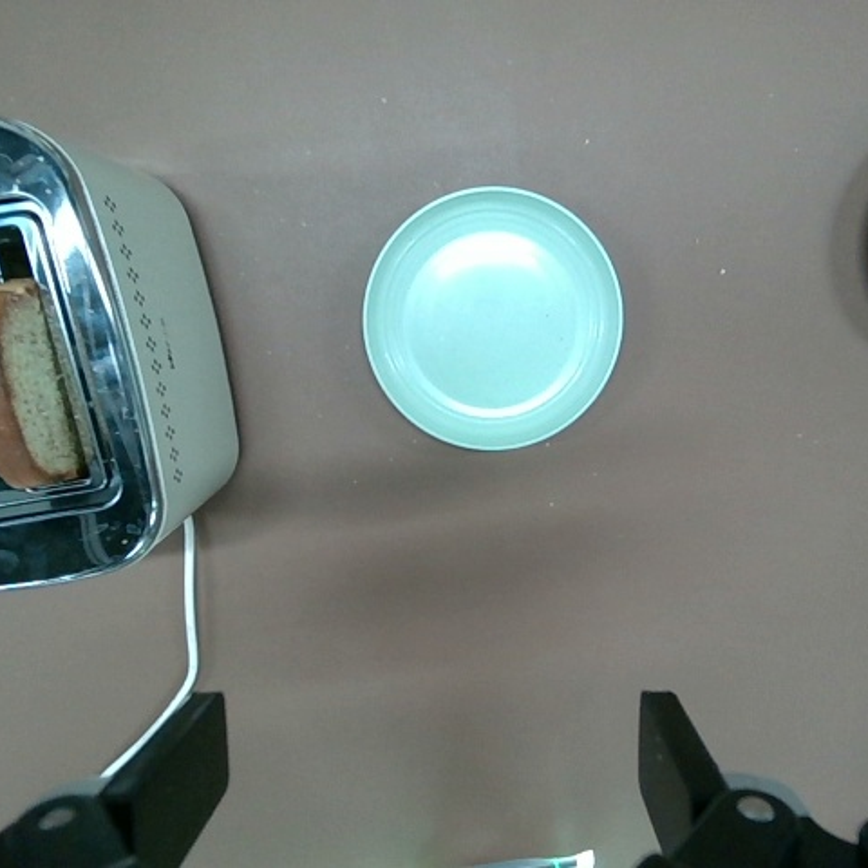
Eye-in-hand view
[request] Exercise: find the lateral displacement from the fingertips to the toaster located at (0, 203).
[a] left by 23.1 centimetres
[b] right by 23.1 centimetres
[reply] a
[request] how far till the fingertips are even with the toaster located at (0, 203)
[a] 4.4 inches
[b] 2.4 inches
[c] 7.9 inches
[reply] c
